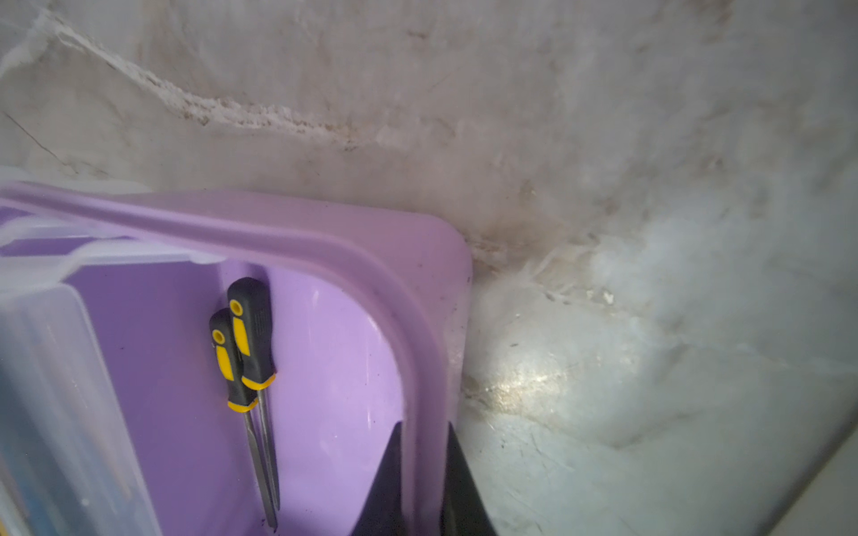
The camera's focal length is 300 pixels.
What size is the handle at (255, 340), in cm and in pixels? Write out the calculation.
Actual span ≈ 6.2 cm
Endpoints: (245, 277), (263, 389)
Span in the image = √((263 - 245)² + (389 - 277)²) = 113 px
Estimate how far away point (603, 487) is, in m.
0.13
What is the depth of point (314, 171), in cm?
13.4
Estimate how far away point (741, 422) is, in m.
0.11
